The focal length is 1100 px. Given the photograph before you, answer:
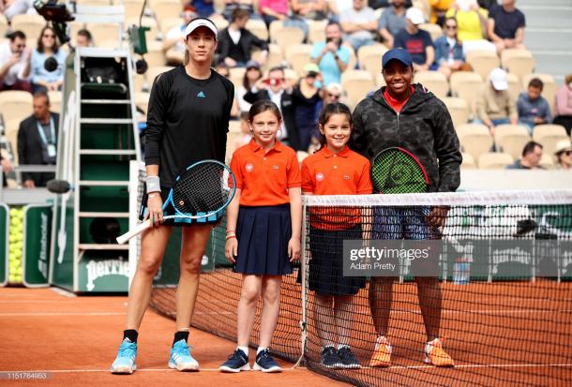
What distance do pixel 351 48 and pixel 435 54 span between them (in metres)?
1.55

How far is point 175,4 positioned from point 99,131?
6779 mm

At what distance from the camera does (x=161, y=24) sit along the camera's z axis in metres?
18.5

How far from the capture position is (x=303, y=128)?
16.2 metres

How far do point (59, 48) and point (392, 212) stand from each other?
10.3 m

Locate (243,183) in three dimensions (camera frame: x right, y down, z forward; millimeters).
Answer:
(-282, -68, 7289)

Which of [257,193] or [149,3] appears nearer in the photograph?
[257,193]

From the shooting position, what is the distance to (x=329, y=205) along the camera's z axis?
731 centimetres

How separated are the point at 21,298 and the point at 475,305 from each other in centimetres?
485

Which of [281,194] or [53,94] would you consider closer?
[281,194]

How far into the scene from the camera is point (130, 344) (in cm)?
703

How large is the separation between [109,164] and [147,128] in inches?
226

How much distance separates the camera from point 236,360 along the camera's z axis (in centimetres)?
717

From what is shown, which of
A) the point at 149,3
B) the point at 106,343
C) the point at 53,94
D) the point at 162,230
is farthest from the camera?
the point at 149,3

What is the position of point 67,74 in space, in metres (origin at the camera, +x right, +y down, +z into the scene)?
(-2.57, -1.40, 12.98)

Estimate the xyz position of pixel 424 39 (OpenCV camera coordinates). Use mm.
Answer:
(2364, -2628, 18875)

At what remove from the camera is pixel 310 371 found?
738cm

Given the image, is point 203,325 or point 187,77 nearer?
point 187,77

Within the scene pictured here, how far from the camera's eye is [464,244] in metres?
11.1

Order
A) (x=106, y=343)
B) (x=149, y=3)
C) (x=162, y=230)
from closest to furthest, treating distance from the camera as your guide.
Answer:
1. (x=162, y=230)
2. (x=106, y=343)
3. (x=149, y=3)

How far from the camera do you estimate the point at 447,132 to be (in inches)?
295

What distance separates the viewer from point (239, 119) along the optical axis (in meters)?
16.7

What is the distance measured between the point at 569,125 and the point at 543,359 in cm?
1164
